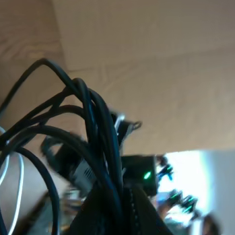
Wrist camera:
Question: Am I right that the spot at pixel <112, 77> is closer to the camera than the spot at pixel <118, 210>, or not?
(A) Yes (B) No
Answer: (B)

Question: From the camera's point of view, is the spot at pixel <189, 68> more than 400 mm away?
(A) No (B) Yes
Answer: (B)

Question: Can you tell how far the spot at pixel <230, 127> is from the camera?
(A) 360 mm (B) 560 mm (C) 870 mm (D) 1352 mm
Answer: (C)

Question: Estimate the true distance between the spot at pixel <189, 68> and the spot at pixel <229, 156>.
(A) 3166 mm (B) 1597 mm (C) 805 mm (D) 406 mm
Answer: (A)

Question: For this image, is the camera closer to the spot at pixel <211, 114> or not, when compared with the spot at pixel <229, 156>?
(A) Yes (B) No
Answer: (A)

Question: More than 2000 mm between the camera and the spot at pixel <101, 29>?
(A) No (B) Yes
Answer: (A)

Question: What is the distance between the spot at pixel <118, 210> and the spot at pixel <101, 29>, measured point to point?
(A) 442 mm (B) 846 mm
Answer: (B)

